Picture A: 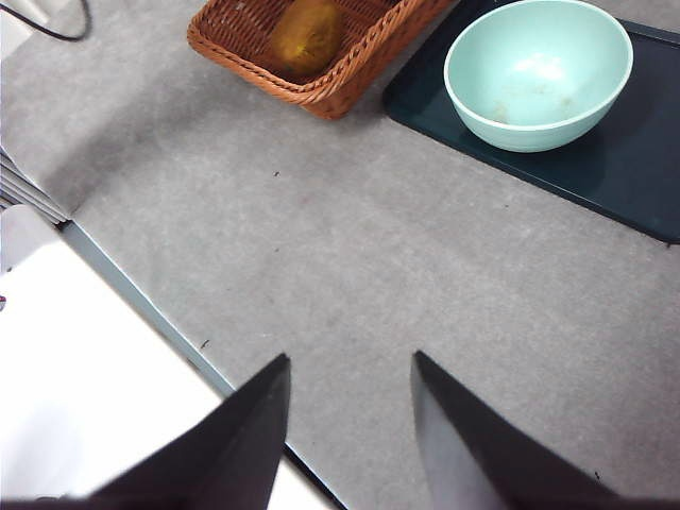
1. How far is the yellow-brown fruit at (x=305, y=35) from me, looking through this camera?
about 41.9 cm
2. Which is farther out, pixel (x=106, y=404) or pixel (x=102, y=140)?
pixel (x=102, y=140)
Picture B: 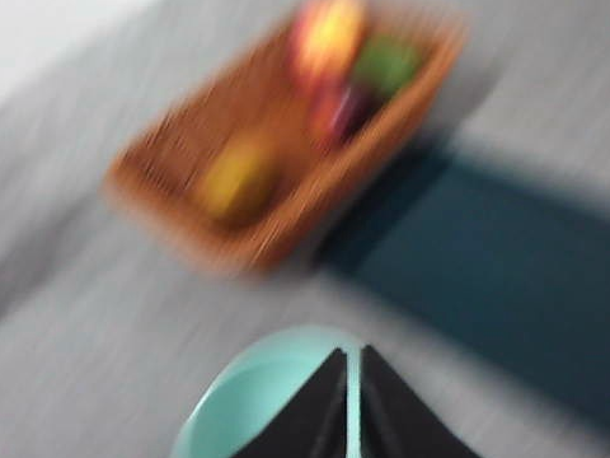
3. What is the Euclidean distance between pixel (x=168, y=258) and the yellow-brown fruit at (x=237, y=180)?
about 10.0 cm
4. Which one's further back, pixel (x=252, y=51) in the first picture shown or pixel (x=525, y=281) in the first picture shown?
pixel (x=252, y=51) in the first picture shown
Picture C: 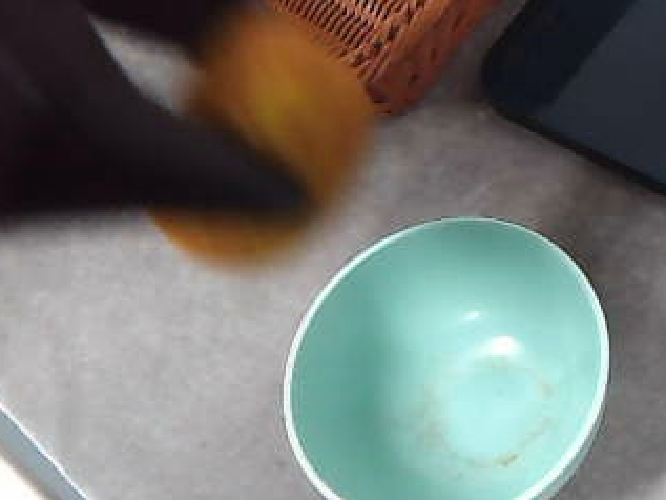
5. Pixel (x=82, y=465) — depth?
about 44.2 cm
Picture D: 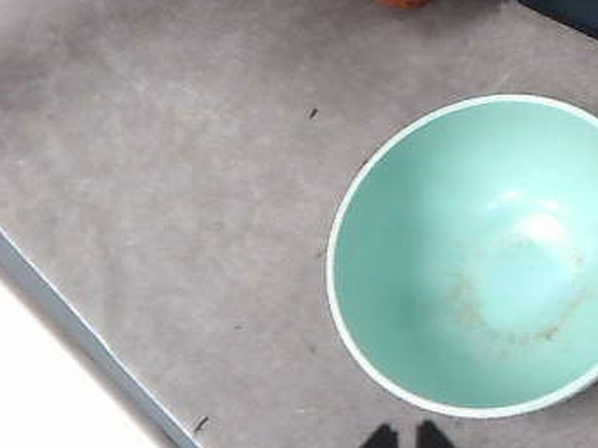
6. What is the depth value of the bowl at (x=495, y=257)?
about 32.3 cm
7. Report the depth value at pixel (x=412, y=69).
about 38.2 cm
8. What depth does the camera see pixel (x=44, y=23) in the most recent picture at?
about 51.9 cm
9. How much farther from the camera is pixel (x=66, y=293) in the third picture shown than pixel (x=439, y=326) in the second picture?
10.0 cm
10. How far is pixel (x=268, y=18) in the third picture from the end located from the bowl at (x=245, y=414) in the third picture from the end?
about 55.0 cm
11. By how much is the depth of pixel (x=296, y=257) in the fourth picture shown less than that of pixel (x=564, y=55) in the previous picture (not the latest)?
6.8 cm
